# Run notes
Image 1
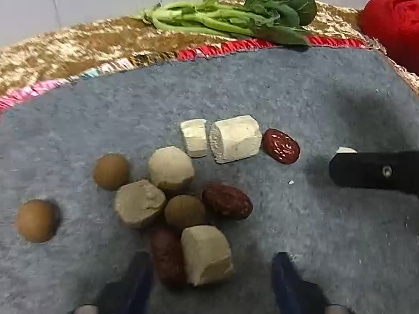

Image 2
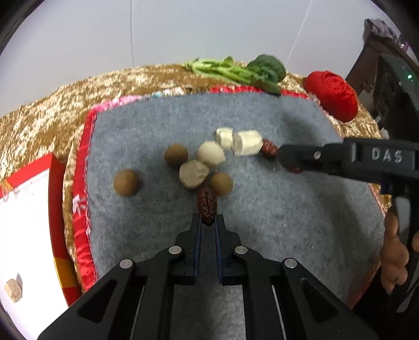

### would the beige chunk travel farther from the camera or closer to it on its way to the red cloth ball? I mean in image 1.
farther

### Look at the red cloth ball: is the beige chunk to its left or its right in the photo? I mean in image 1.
left

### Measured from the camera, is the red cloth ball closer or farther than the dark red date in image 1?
farther

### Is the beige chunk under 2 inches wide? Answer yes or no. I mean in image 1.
yes

